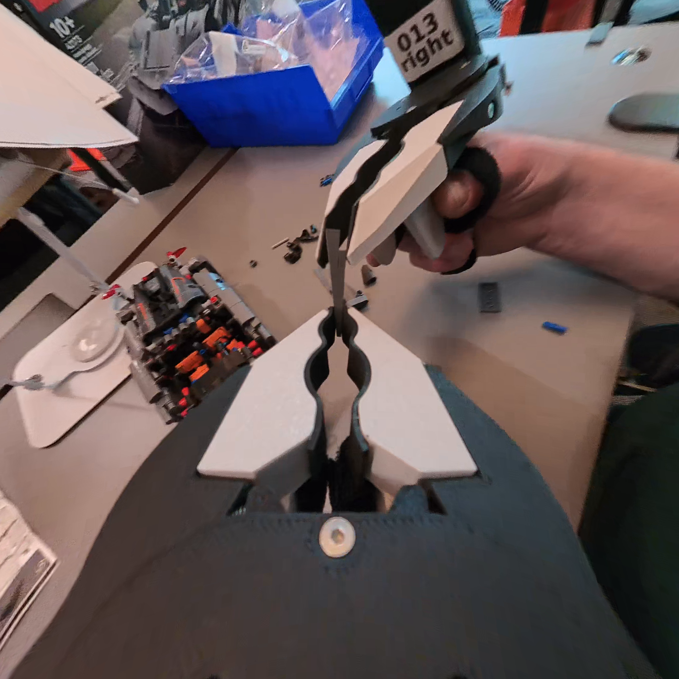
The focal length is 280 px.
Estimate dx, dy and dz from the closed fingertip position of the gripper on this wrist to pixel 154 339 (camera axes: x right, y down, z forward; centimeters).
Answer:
(-17.5, 1.6, 11.8)

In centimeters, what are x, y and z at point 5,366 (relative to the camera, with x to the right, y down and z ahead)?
(-46.1, 3.7, 39.3)

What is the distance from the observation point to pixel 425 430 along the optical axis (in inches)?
2.85

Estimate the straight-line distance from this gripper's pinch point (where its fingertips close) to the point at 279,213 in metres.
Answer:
0.30

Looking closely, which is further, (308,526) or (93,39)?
(93,39)

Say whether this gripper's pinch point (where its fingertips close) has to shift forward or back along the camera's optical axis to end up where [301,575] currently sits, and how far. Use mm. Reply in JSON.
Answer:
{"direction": "back", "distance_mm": 107}

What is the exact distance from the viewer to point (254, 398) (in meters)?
0.08

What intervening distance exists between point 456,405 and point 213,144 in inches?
25.39

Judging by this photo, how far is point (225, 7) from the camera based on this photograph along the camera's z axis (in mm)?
509

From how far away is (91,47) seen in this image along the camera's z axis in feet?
1.23

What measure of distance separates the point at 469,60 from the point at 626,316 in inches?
8.69

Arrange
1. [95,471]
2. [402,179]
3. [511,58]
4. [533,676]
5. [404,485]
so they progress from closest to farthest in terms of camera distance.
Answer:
[533,676]
[404,485]
[402,179]
[95,471]
[511,58]

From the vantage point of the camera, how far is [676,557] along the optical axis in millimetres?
135

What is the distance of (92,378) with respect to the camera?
337 mm

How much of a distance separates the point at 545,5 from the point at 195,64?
4.865 ft

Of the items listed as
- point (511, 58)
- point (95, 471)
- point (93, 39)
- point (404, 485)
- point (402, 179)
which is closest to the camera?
point (404, 485)

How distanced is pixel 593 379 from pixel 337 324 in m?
0.21

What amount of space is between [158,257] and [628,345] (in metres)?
0.59

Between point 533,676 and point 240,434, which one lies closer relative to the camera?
point 533,676

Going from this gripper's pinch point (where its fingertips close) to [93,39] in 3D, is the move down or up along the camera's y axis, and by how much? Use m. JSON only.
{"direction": "up", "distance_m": 0.379}

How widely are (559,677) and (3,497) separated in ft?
1.55

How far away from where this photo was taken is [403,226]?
194mm

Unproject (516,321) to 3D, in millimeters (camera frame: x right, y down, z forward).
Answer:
(154, -15, 249)

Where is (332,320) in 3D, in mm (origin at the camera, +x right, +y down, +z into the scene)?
(-3, -8, 126)

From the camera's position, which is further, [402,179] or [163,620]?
[402,179]

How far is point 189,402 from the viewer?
0.818 feet

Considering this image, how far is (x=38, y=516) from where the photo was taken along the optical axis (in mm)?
276
